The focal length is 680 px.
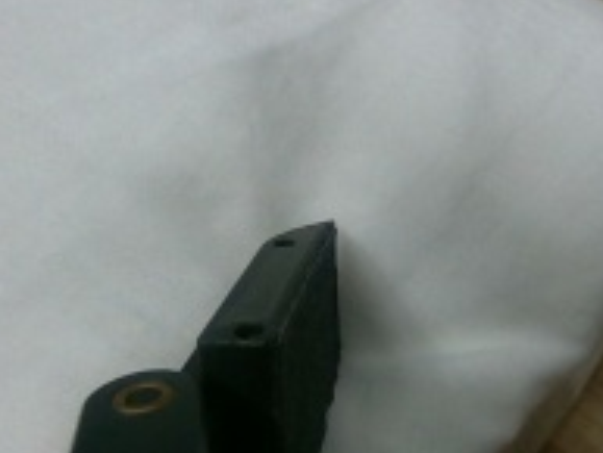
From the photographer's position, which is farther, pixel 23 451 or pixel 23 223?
pixel 23 223

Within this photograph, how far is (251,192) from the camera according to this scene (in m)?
0.120

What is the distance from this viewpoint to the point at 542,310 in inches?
3.77

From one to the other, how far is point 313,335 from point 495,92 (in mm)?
59

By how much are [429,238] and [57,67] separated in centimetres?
10.1

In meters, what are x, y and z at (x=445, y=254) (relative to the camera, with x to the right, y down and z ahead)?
(0.022, 0.004, 0.100)

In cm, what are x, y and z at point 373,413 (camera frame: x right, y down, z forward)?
(1.0, 2.6, 9.4)

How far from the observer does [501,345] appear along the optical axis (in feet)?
0.309

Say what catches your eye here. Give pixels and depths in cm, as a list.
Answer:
- cloth (513, 345): 9.4 cm

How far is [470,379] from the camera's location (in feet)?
0.305

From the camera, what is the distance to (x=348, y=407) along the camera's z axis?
0.312ft

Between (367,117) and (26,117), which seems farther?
(26,117)

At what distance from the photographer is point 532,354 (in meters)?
0.093

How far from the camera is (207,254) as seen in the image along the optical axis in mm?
117

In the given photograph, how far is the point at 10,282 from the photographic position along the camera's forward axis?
0.137 m

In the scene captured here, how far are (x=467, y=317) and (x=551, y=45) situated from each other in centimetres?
5.3

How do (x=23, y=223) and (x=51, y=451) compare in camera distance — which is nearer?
(x=51, y=451)

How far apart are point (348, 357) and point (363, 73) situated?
6.3 cm
